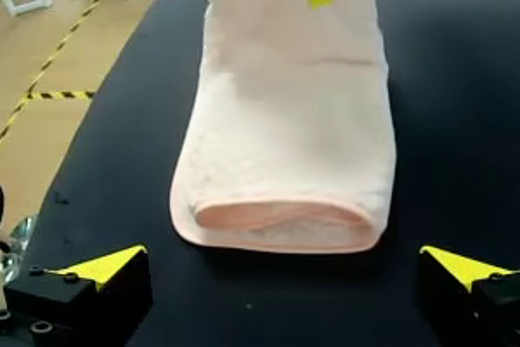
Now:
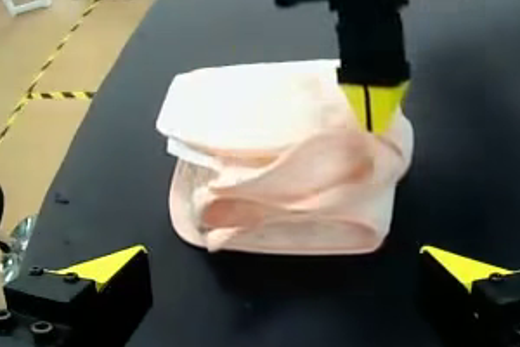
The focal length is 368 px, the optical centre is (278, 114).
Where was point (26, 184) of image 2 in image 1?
[26, 184]
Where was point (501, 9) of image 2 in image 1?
[500, 7]
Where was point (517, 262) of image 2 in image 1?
[517, 262]
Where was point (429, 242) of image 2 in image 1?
[428, 241]
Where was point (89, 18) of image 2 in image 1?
[89, 18]
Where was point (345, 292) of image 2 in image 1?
[344, 291]
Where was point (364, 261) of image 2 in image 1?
[363, 260]
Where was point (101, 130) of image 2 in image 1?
[101, 130]
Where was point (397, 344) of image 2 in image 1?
[396, 343]
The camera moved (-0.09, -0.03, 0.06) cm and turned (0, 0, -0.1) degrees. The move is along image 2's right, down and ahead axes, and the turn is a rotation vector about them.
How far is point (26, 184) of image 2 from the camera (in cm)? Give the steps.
Same point in image 1: (26, 184)
Lens distortion: too large to triangulate
Depth by eye: about 129.4 cm
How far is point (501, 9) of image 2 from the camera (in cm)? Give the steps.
Same point in image 1: (500, 7)
Lens distortion: too large to triangulate
Depth by eye: about 45.7 cm
